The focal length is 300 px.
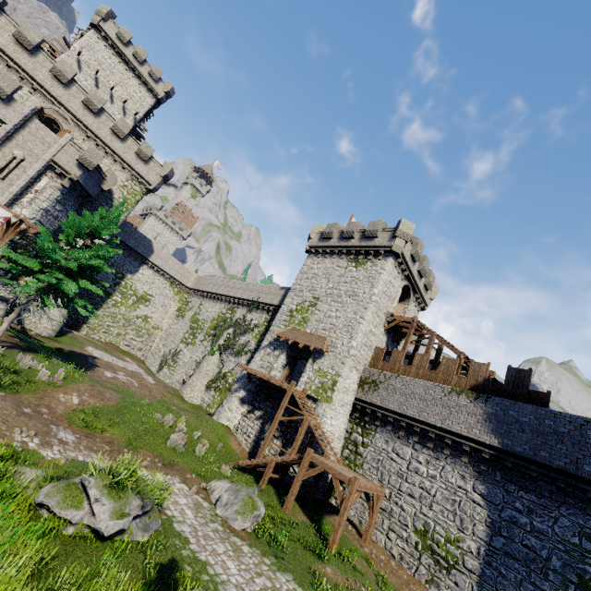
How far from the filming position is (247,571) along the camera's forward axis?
9.64m

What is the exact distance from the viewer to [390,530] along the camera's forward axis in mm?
17000

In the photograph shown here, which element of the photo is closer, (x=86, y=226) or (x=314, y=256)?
(x=86, y=226)

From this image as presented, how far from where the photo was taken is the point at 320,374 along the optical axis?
77.0ft

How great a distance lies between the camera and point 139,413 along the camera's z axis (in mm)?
18016

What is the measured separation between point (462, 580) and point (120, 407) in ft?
63.8

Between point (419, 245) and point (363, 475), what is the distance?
1968cm

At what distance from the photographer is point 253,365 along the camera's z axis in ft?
91.2

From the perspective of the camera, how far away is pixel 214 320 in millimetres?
40719

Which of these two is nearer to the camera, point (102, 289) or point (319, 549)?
point (319, 549)

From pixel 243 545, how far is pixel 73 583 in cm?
639

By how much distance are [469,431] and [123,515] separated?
54.8 ft

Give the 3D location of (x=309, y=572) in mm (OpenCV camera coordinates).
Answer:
(551, 10646, 11375)

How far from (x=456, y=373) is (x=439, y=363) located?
3.06 m

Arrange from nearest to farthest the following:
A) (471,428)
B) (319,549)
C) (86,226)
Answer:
(319,549), (471,428), (86,226)

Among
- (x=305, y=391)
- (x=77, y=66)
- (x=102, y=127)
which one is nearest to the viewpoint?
(x=305, y=391)

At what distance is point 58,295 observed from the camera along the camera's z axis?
61.1 feet

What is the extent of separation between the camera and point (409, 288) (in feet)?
96.5

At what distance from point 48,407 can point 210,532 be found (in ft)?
30.7

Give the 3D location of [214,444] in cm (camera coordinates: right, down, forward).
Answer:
(-578, 1066, 2112)

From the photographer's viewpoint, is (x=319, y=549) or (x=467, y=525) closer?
(x=319, y=549)

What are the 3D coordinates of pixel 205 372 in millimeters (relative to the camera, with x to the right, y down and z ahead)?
(-10578, 9059, 34719)

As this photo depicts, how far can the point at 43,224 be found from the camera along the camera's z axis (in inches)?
1070
